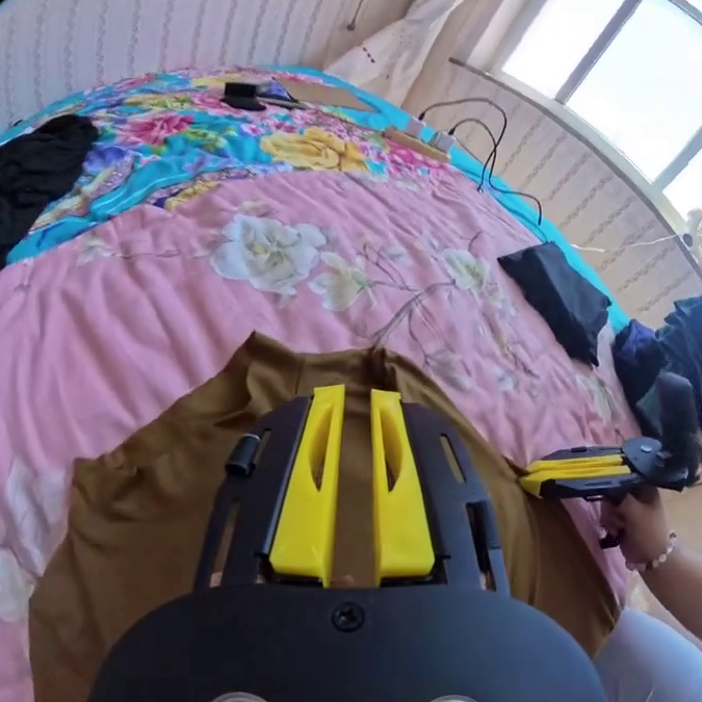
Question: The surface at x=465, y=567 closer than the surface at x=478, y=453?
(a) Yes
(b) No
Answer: (a)

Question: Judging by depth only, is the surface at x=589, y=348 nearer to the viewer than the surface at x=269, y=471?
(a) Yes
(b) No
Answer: (b)

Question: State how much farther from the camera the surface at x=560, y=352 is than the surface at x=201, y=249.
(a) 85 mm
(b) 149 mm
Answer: (b)

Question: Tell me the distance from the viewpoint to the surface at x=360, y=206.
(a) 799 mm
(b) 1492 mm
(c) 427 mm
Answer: (c)

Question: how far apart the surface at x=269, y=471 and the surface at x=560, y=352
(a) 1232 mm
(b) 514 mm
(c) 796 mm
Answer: (b)

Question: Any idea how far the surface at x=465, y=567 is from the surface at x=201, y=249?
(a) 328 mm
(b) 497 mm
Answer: (a)

